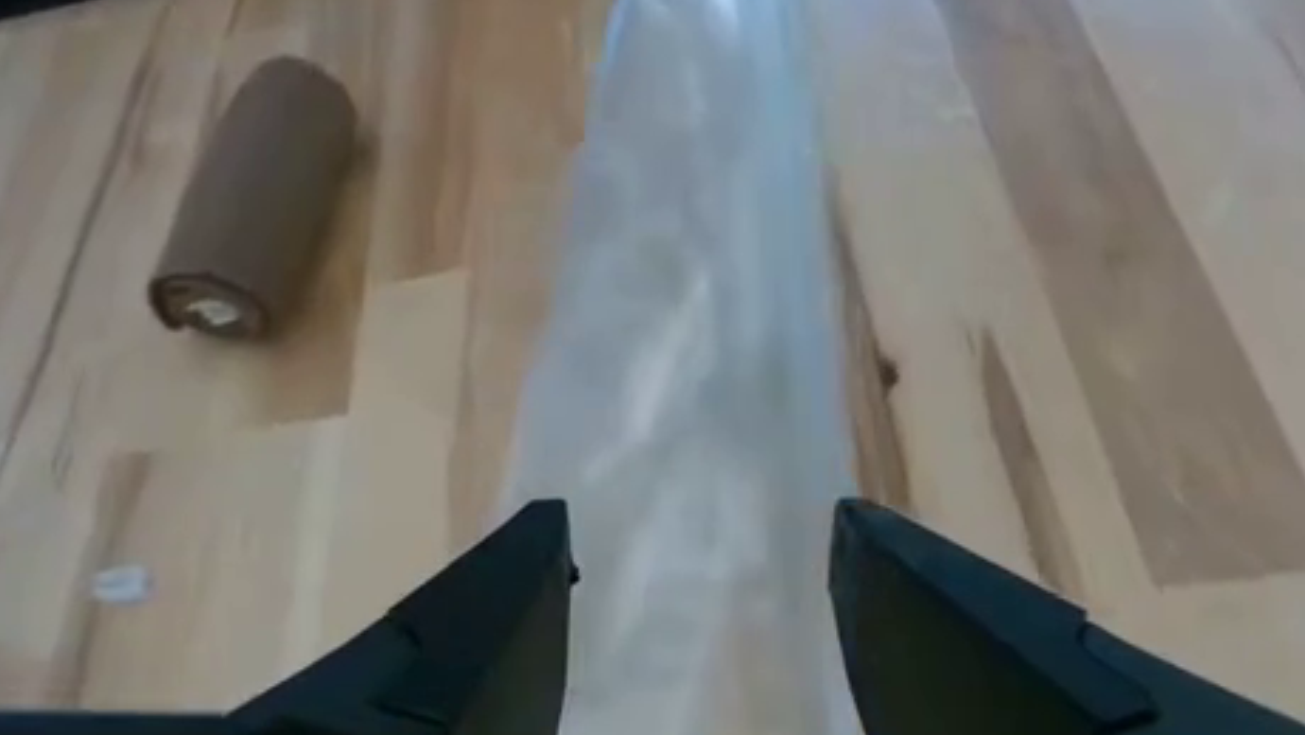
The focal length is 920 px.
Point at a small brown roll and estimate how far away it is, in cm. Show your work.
Position in the image: (234, 268)
Edges: (193, 177), (325, 228)
Size in pixels = sqrt((325 - 193)^2 + (228 - 177)^2) = 142 px
Actual size ≈ 4.8 cm
Distance from the camera = focal length * actual size / size in pixels = 920 * 4.8 / 142 = 31.1 cm
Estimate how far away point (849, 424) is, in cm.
26.3
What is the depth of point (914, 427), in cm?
25.9
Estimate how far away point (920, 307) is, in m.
0.279
